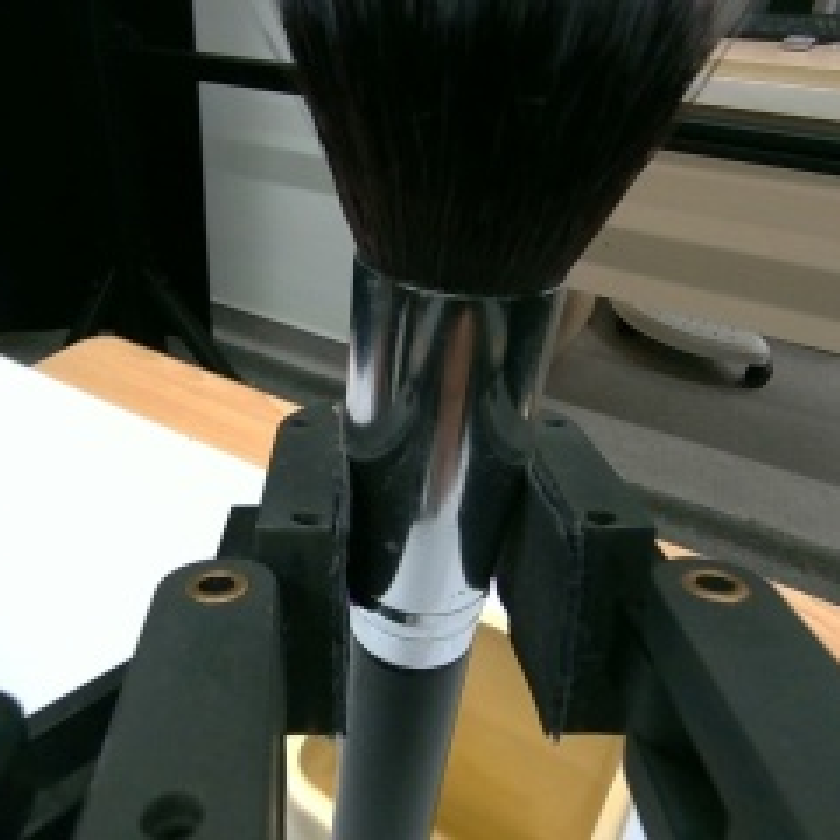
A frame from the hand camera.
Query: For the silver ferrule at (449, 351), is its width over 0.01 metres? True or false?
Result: True.
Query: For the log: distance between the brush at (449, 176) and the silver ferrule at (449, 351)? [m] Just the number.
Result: 0.018
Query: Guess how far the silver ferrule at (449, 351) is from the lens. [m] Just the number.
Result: 0.076
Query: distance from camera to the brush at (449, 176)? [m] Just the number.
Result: 0.064
